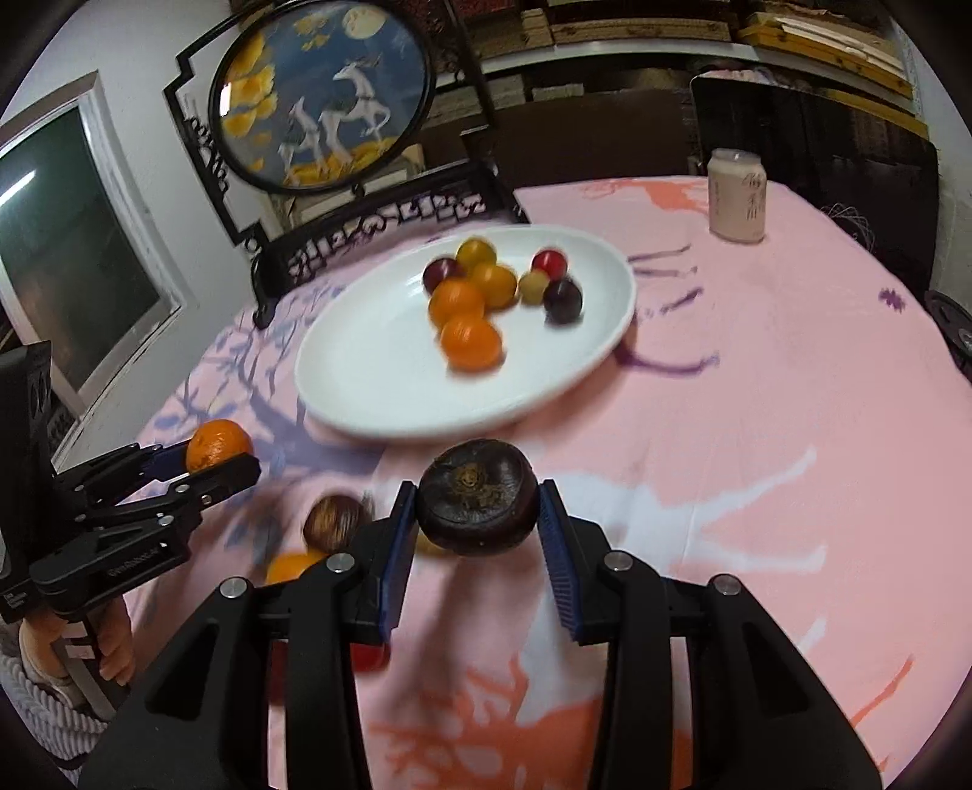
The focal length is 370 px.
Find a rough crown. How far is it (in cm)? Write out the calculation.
Pixel: (479, 496)
Edge pixels: (416, 497), (539, 497)
Size in pixels = 539 − 416 = 123 px
True size ≈ 3.9 cm
Distance from the camera = focal length × true size ÷ size in pixels = 370 × 3.9 ÷ 123 = 11.7 cm
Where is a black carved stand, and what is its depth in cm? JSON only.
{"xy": [322, 101], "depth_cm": 32.9}
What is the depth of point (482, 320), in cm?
22.9
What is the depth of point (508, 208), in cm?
42.2
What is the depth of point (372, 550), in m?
0.082
